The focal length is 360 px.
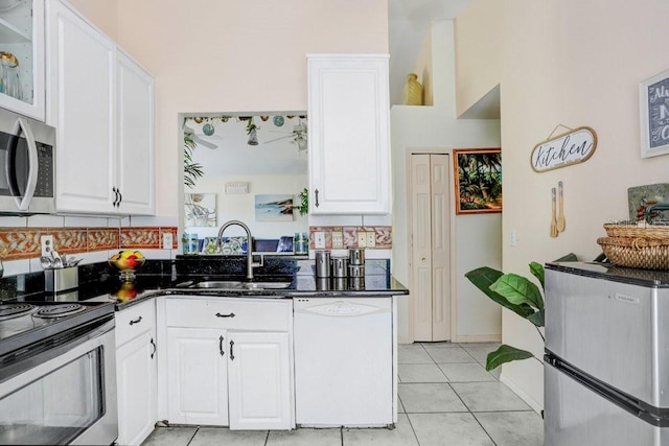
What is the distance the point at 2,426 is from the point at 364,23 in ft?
9.50

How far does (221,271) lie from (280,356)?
0.89m

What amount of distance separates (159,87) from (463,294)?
3462 mm

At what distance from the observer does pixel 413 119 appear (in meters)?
3.92

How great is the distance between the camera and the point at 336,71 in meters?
2.38

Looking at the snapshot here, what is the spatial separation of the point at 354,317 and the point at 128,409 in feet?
4.14

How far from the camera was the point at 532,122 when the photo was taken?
2463mm

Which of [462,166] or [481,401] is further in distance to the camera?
[462,166]

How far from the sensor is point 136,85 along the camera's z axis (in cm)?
243

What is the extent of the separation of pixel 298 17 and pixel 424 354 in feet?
10.4

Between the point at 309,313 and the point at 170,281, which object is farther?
the point at 170,281

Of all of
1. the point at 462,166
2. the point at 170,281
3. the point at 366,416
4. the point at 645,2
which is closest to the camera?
the point at 645,2

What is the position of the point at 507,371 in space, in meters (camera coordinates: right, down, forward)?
(1.35, 1.16, 2.84)

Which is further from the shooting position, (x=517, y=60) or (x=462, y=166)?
(x=462, y=166)

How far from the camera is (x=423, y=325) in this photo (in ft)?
12.9

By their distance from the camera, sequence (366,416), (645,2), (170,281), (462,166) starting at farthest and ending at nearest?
(462,166), (170,281), (366,416), (645,2)

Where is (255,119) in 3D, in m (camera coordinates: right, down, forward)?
(-0.87, -1.14, 3.99)

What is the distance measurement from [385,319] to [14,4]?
7.67ft

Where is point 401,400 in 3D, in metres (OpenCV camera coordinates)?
(0.48, 1.27, 2.59)

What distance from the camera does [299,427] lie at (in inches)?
85.3

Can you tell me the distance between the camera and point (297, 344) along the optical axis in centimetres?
211

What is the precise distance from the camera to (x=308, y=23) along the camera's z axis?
2.71 meters

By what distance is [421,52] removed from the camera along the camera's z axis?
4.38 meters
